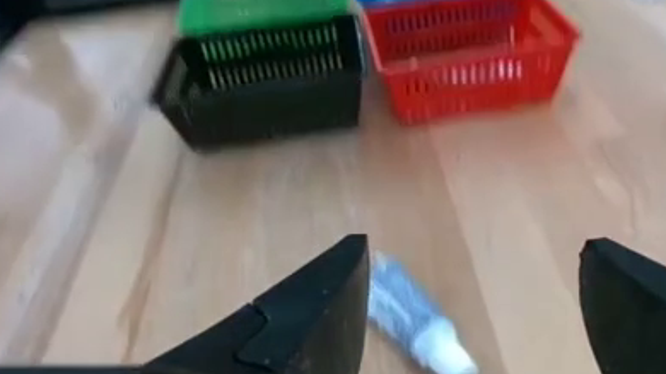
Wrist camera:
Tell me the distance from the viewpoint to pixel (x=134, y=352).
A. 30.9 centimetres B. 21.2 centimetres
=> A.
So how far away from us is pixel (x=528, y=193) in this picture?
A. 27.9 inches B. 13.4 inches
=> B.
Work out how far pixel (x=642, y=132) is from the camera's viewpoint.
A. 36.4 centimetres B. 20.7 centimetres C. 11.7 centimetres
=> A.
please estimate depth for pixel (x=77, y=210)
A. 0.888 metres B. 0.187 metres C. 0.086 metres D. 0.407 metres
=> D.
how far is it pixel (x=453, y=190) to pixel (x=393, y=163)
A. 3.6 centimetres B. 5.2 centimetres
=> B.
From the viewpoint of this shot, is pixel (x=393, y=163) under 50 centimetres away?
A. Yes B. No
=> A.
